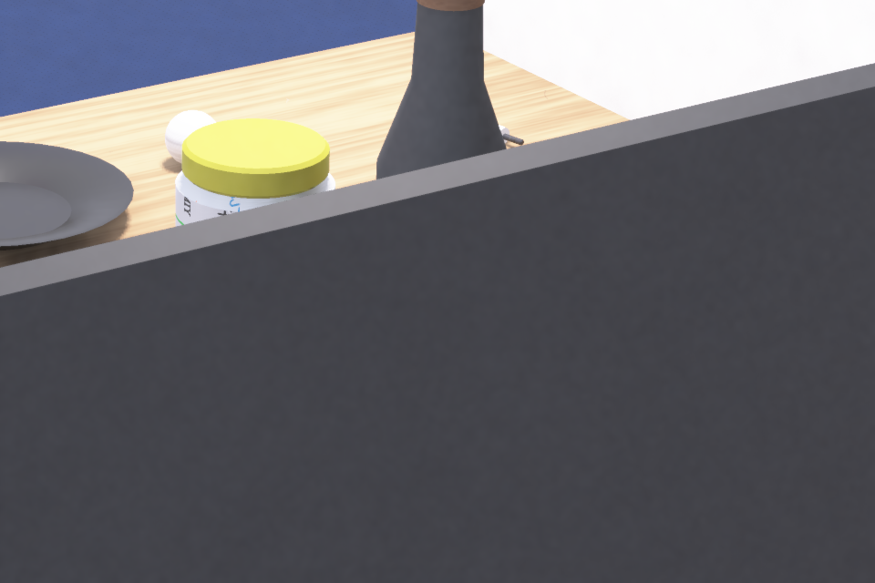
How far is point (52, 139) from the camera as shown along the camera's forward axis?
6.187 feet

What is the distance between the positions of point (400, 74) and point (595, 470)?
770mm

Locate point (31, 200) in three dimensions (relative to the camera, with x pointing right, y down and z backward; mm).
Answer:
(-215, -48, -1791)

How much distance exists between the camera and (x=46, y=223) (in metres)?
1.763

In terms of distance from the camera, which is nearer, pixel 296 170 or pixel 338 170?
pixel 296 170

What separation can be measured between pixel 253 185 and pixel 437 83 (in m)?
0.127

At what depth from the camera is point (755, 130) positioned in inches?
49.33

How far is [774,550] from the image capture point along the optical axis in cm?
134.1

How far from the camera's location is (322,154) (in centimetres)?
156.6

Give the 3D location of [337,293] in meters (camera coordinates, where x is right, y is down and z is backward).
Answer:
(-0.034, 0.001, -1.158)

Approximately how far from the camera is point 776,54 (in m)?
1.830

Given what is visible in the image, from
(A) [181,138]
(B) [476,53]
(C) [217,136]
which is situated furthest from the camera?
(A) [181,138]

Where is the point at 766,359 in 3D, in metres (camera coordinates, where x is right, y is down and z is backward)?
(0.126, 0.026, -1.300)

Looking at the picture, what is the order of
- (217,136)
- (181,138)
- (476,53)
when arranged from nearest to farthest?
1. (476,53)
2. (217,136)
3. (181,138)

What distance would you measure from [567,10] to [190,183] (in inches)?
18.20

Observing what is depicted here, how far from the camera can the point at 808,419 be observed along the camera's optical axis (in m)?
1.326

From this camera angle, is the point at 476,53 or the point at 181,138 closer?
the point at 476,53

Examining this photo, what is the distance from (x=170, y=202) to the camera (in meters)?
1.806

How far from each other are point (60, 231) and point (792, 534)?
0.528 metres

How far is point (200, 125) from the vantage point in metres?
1.840

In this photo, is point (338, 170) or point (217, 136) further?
point (338, 170)

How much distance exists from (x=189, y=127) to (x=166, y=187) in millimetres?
37

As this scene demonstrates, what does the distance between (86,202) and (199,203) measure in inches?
9.27
